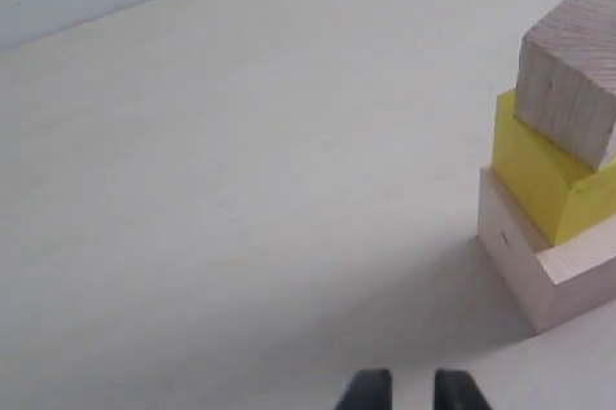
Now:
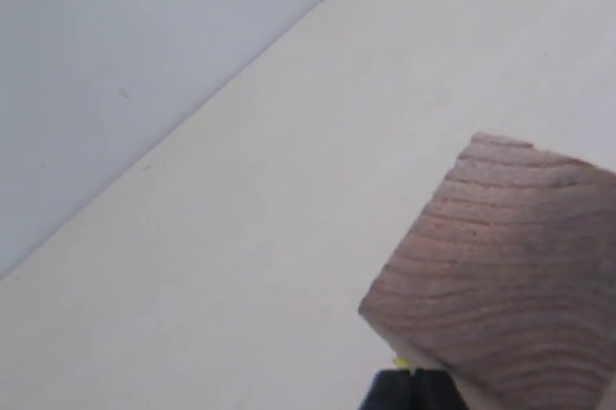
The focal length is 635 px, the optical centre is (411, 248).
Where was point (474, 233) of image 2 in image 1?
[590, 16]
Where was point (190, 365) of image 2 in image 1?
[300, 109]
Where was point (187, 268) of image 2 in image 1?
[314, 44]
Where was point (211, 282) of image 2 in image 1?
[330, 60]
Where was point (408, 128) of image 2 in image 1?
[513, 10]
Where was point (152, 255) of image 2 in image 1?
[289, 25]
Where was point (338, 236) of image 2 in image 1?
[435, 64]
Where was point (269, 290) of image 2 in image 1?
[372, 82]
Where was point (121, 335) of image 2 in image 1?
[252, 71]
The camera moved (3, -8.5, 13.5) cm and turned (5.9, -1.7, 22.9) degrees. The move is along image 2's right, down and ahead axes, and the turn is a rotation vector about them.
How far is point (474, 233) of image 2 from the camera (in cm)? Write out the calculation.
In image 1: (590, 16)
Lens distortion: small
With the camera's turn undone = (590, 16) rotated by (-5.9, 1.7, -22.9) degrees = (514, 32)
Shift in y = 32 − 233 = -201 px
Pixels from centre = 32 − 248 = -216 px
Depth = (focal length × move down − pixels from centre × move ahead) / shift = (635 × (-8.5) − (-216) × 13.5) / (-201) = (-5397.5 − (-2916)) / (-201) = -2481.5 / (-201) = 12.3 cm
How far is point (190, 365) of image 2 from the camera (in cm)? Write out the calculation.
In image 1: (300, 109)
Lens distortion: small
With the camera's turn undone = (300, 109) rotated by (-5.9, 1.7, -22.9) degrees = (289, 224)
Shift in y = 224 − 365 = -141 px
Pixels from centre = 224 − 248 = -24 px
Depth = (focal length × move down − pixels from centre × move ahead) / shift = (635 × (-8.5) − (-24) × 13.5) / (-141) = (-5397.5 − (-324)) / (-141) = -5073.5 / (-141) = 36.0 cm
